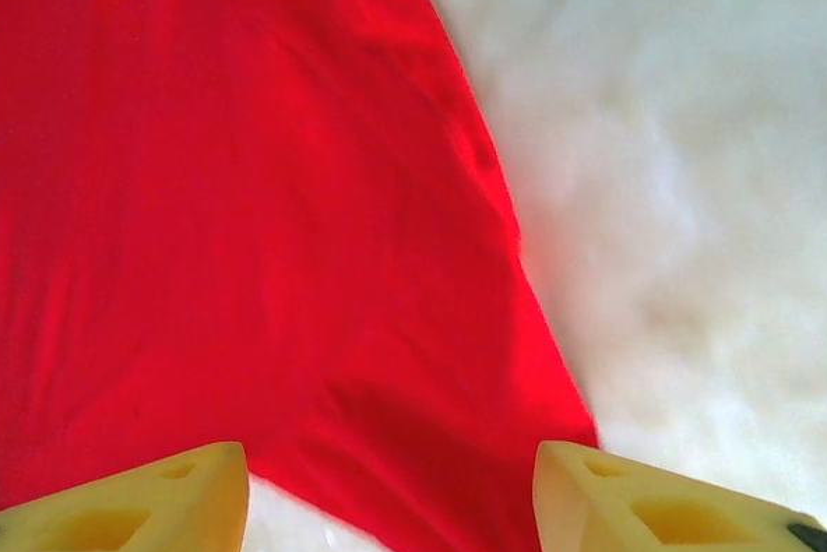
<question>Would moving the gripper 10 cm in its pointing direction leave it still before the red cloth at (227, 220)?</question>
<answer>yep</answer>
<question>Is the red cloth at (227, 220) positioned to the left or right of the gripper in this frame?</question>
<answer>left</answer>
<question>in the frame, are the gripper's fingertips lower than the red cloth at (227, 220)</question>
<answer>yep</answer>
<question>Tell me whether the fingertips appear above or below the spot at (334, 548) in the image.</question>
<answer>above</answer>
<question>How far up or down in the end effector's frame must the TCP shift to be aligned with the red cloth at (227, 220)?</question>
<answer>down: 4.1 cm</answer>
